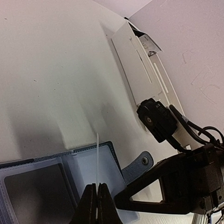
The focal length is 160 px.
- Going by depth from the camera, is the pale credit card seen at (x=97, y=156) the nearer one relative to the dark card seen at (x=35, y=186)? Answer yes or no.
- no
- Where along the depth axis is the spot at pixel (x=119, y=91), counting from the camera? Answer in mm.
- ~277 mm
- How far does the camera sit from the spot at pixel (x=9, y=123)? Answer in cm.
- ~11.4 cm
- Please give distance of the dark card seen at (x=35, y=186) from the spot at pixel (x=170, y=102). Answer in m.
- ~0.302 m
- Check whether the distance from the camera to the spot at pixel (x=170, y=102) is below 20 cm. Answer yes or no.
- no
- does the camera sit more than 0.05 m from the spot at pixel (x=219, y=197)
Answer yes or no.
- yes
